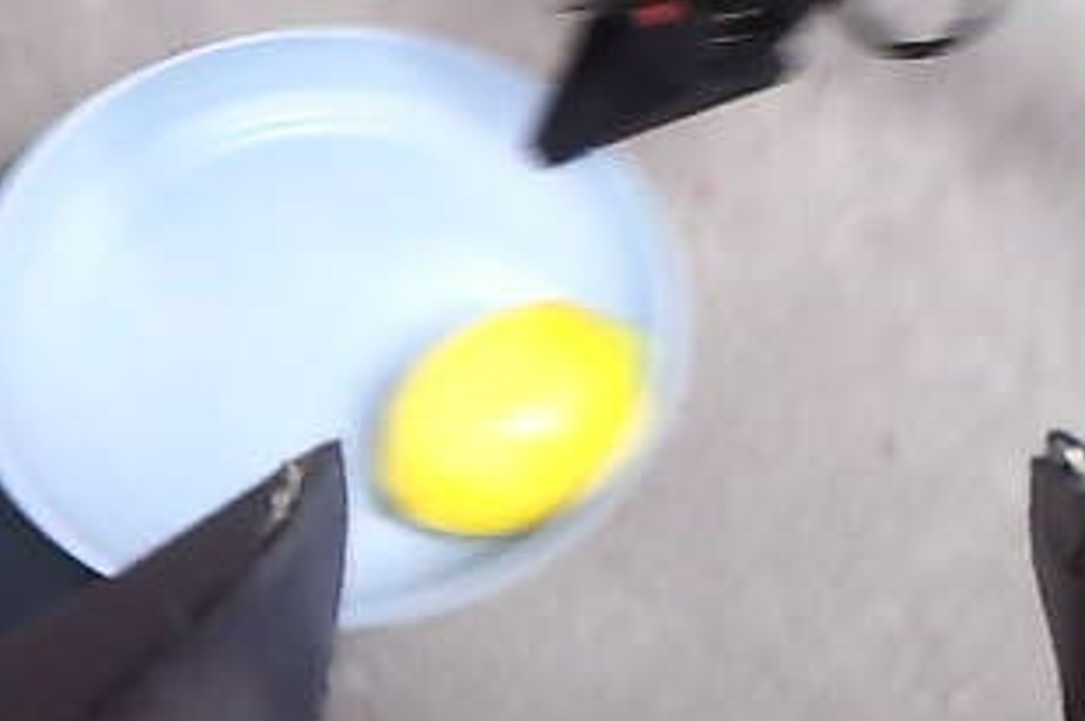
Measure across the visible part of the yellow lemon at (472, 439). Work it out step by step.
True size ≈ 9.8 cm
Edges: (380, 486), (643, 354)
Size in pixels = √((643 − 380)² + (486 − 354)²) = 294 px
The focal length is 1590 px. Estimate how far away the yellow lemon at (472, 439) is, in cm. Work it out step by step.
Distance = focal length × true size ÷ size in pixels = 1590 × 9.8 ÷ 294 = 53.0 cm
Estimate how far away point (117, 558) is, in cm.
49.4
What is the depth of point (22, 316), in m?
0.548
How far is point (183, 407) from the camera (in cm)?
54.1
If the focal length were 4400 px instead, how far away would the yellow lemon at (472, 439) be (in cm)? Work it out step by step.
Distance = focal length × true size ÷ size in pixels = 4400 × 9.8 ÷ 294 = 146.7 cm
